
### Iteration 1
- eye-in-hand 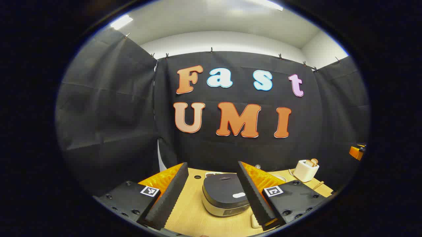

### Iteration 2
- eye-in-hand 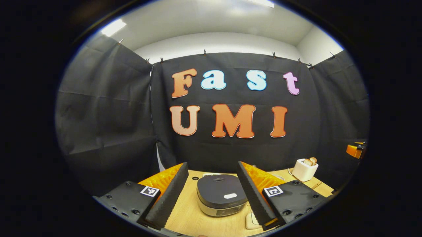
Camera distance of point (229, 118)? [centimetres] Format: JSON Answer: {"estimate_cm": 84.7}
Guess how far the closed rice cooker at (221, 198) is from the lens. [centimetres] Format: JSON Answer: {"estimate_cm": 25.9}
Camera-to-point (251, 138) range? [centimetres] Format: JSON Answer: {"estimate_cm": 81.4}
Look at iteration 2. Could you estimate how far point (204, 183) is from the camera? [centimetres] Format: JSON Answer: {"estimate_cm": 38.1}
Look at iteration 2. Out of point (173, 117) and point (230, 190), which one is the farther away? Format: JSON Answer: {"estimate": "point (173, 117)"}
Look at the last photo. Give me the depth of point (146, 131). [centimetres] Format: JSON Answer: {"estimate_cm": 88.0}
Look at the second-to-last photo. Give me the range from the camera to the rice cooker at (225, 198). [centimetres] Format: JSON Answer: {"estimate_cm": 25.6}
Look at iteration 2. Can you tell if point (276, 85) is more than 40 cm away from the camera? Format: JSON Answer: {"estimate": true}
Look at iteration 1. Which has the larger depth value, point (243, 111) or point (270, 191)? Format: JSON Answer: {"estimate": "point (243, 111)"}
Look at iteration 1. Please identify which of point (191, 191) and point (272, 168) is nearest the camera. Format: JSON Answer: {"estimate": "point (191, 191)"}
